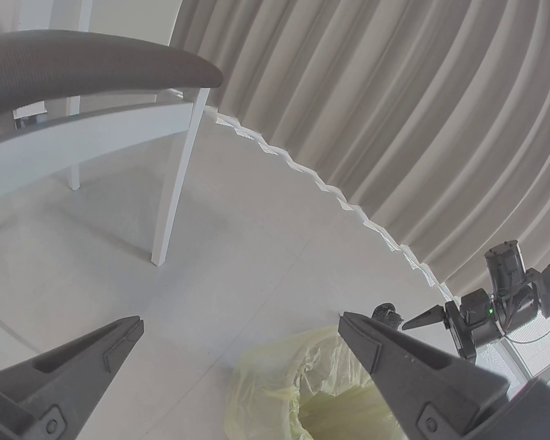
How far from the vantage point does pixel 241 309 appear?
1.769 feet

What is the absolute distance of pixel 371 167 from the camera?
46.76 inches

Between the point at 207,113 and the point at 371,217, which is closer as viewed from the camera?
the point at 371,217

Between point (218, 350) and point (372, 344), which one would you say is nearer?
point (372, 344)

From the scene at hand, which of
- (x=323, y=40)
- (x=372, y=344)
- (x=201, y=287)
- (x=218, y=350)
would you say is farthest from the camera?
(x=323, y=40)

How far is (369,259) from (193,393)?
926mm

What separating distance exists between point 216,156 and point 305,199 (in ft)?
1.759

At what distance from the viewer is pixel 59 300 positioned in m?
0.308

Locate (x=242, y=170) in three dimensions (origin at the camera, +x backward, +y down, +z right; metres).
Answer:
(-1.116, -0.262, -0.167)

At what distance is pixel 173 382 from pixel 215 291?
0.248 m

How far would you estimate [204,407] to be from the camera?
1.084 feet

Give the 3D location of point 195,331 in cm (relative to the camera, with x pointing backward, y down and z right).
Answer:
(-43.9, 25.9, -17.3)

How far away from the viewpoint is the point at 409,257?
1261 millimetres

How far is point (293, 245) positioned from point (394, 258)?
69.0cm

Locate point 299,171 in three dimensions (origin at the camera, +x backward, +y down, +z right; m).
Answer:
(-1.454, -0.324, 0.170)

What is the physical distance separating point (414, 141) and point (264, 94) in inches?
37.58

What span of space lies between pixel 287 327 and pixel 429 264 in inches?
45.91

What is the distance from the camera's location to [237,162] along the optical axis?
3.795 ft

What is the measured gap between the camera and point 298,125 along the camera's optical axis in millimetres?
1327

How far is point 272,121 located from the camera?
1.356 m

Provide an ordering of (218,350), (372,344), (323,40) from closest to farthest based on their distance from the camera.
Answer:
(372,344), (218,350), (323,40)

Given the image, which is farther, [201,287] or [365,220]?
[365,220]

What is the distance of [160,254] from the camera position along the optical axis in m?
0.457
